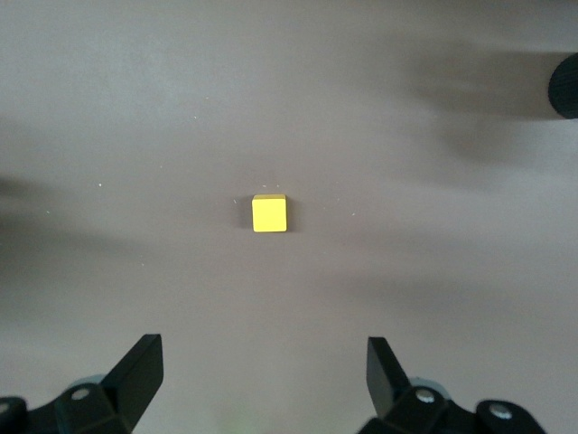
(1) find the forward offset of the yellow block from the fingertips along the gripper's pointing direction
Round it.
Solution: It's 36 cm.
